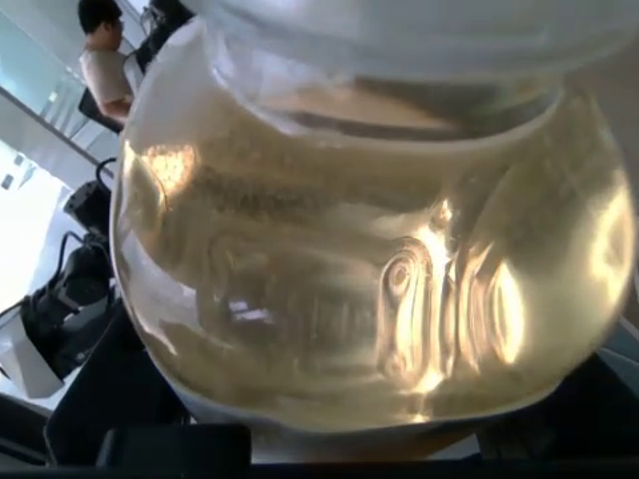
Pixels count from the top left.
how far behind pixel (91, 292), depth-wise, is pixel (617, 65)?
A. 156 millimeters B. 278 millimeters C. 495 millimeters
A
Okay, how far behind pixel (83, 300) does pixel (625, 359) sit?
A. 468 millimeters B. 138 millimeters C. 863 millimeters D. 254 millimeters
A
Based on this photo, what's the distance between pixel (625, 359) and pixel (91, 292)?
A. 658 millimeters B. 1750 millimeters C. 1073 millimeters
C
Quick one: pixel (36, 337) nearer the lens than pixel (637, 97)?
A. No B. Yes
B
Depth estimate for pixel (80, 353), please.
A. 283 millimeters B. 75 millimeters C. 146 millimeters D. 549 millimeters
D
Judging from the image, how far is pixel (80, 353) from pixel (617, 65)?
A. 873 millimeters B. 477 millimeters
A
